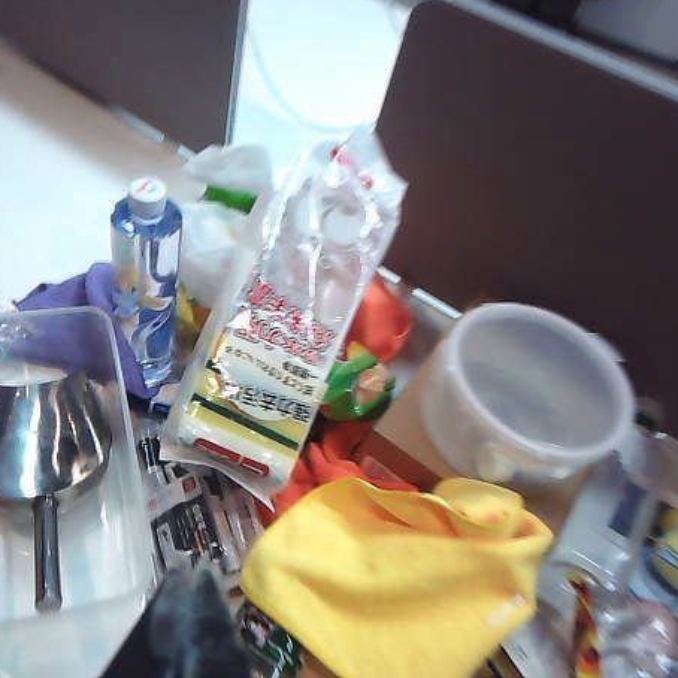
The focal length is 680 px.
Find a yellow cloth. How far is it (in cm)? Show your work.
Location: (397, 584)
Opposite edges: (242, 577), (535, 577)
Size in pixels = 535 - 242 = 293 px
Actual size ~ 22.1 cm
Distance from the camera = focal length * actual size / size in pixels = 680 * 22.1 / 293 = 51.3 cm
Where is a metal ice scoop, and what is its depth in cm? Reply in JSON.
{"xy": [39, 447], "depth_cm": 60.5}
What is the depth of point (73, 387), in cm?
67.4
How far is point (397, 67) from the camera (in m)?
0.677
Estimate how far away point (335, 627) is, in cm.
51.2
